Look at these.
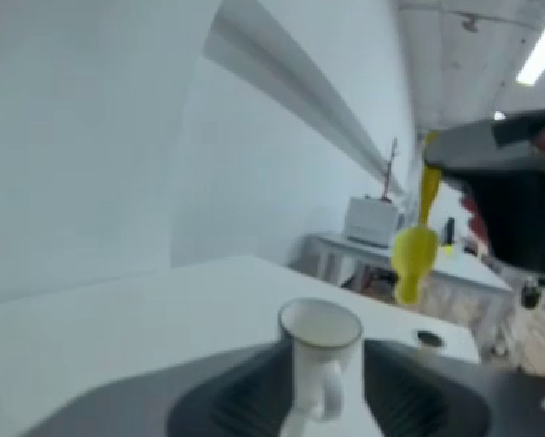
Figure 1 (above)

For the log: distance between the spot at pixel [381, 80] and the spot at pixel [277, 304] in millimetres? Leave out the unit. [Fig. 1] 1761
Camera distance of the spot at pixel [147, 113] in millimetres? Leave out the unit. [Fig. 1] 369
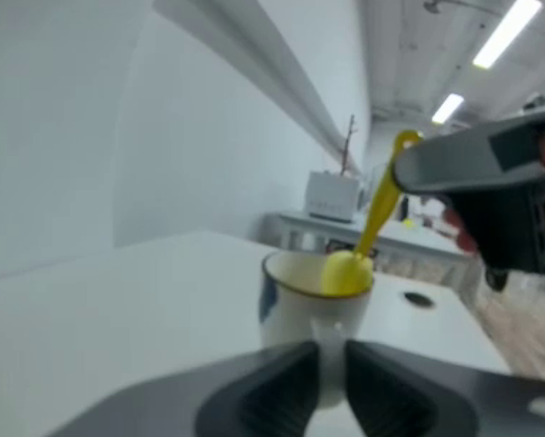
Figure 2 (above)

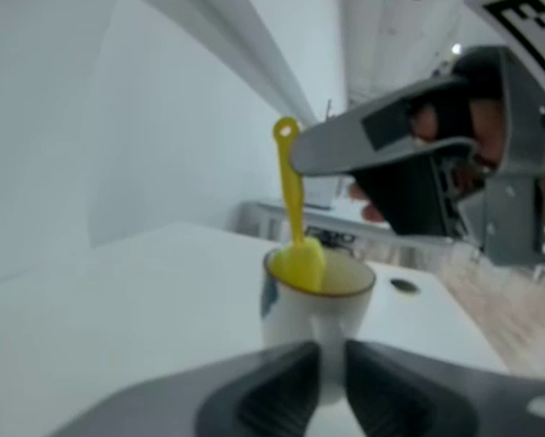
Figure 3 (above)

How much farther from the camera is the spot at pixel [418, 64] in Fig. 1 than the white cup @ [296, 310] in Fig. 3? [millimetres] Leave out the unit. 2042
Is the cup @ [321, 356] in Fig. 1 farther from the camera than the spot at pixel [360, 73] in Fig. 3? Nope.
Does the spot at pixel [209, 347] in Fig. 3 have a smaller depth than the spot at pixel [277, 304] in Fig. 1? Yep.
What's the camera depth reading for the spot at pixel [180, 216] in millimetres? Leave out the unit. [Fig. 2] 721
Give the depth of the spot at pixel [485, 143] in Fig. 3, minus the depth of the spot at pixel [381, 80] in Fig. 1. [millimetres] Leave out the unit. -1288
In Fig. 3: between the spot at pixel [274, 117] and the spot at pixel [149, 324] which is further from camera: spot at pixel [274, 117]
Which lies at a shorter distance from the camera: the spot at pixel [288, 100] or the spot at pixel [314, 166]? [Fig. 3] spot at pixel [314, 166]
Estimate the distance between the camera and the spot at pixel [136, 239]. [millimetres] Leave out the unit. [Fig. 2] 587
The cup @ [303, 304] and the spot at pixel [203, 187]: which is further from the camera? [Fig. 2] spot at pixel [203, 187]
